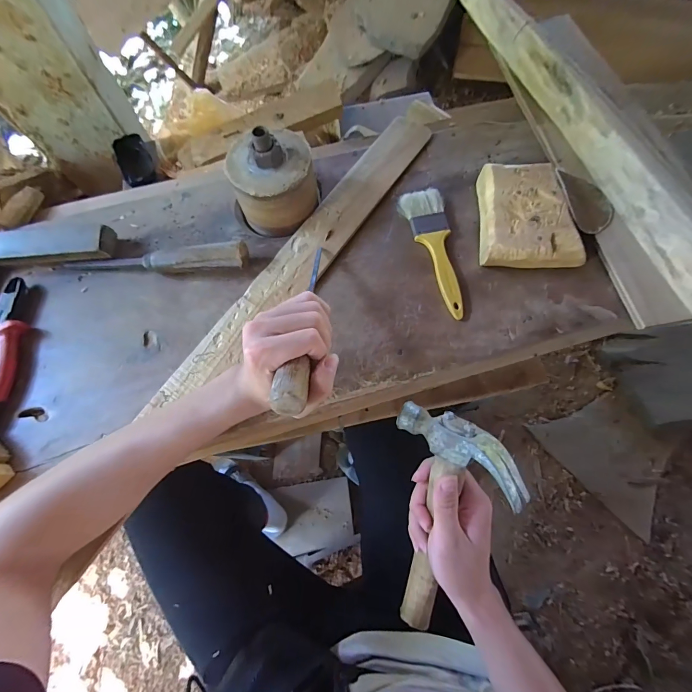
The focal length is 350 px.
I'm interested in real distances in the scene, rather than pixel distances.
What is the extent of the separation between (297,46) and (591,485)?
7.212 feet

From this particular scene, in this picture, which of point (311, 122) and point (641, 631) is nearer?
point (311, 122)

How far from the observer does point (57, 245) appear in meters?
0.428

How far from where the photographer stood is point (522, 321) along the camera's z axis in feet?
1.321

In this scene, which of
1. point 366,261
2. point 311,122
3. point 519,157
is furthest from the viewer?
point 311,122

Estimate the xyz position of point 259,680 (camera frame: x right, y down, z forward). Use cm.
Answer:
(-9.5, 36.7, 38.1)

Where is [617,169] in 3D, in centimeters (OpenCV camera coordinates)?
(33.0, -21.5, 42.2)

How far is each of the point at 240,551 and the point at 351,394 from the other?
0.365m

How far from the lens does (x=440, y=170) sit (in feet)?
1.569

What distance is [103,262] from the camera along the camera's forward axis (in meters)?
0.441

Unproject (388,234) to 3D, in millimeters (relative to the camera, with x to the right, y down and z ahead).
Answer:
(55, -143, 447)

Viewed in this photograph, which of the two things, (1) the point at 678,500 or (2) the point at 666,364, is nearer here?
(1) the point at 678,500

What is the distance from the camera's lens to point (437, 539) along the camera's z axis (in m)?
0.307

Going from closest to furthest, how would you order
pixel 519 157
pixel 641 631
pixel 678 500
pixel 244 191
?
pixel 244 191 → pixel 519 157 → pixel 641 631 → pixel 678 500

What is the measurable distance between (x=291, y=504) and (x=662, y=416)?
4.016ft

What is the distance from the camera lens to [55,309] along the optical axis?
1.417 feet

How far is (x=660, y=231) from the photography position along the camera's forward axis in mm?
391

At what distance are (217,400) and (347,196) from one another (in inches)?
12.16

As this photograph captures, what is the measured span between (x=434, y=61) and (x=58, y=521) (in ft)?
6.597

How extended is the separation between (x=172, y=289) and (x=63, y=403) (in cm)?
17.6

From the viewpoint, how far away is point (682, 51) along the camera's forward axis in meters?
1.505

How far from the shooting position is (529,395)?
1107 millimetres

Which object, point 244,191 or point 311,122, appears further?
point 311,122
